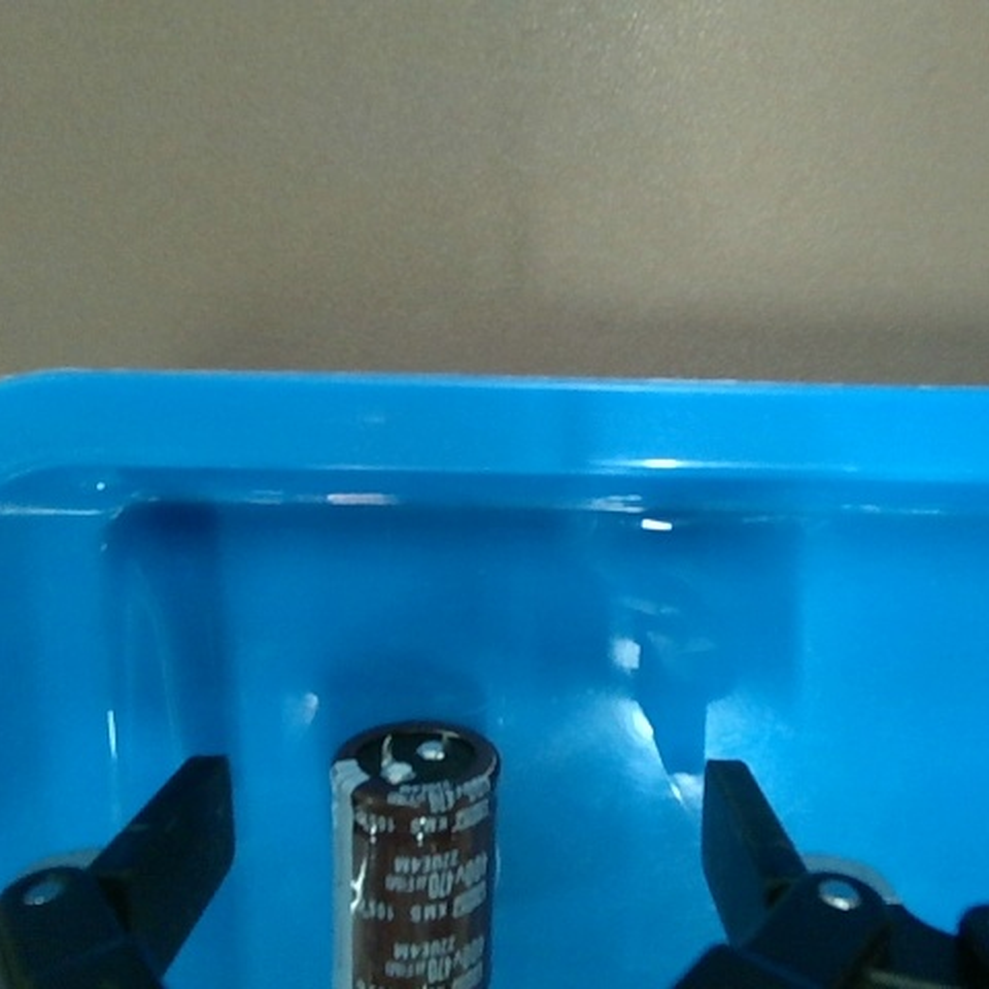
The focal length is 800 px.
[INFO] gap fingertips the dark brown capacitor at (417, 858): 1.3in
